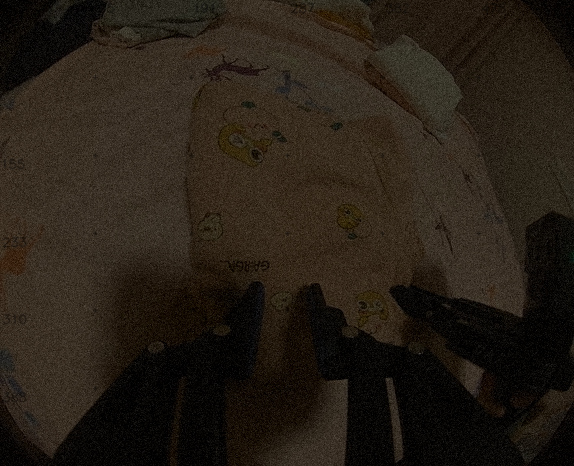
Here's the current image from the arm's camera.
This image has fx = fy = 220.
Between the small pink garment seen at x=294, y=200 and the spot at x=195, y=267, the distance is 6.9 cm.
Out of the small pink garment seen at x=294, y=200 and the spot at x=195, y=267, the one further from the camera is the small pink garment seen at x=294, y=200.
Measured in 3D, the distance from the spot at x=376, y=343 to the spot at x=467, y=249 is 31.7 cm.
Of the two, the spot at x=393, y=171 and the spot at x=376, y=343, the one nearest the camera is the spot at x=376, y=343.
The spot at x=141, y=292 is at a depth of 9.6 cm.
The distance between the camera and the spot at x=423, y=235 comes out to 21.4 cm.
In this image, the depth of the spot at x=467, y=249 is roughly 26.2 cm.
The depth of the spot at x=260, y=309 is 9.5 cm.
